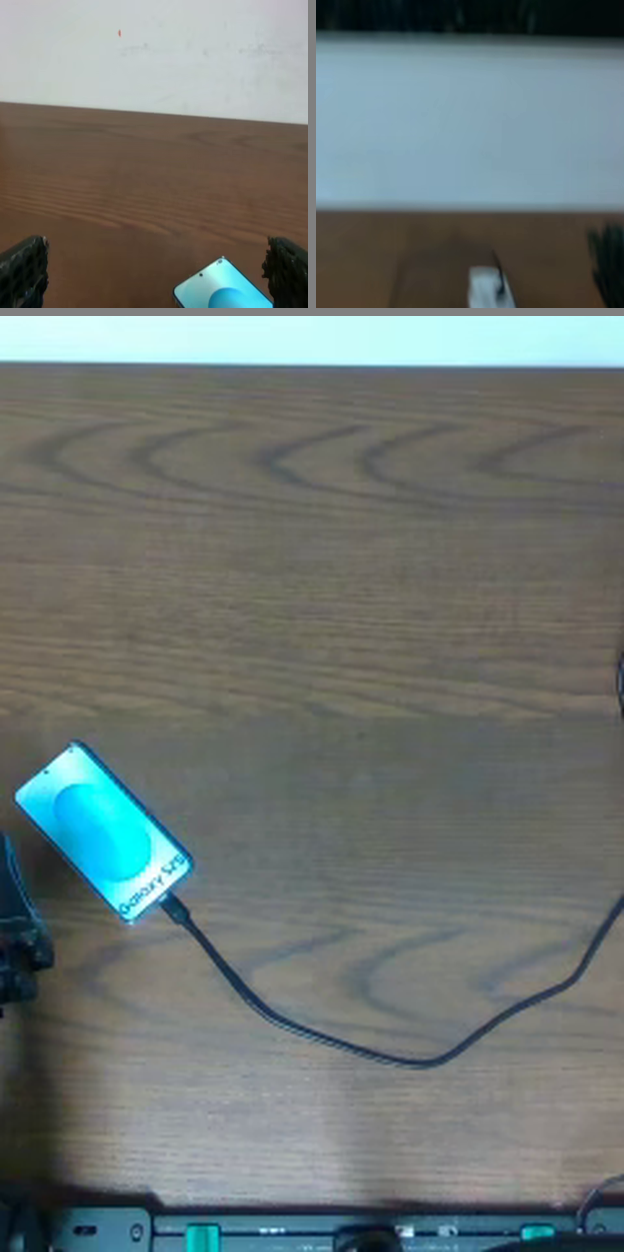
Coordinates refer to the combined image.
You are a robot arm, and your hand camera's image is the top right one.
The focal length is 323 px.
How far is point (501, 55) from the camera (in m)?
0.60
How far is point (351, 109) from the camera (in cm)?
64.1
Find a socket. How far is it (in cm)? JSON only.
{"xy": [486, 296], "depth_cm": 49.2}
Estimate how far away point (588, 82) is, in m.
0.62
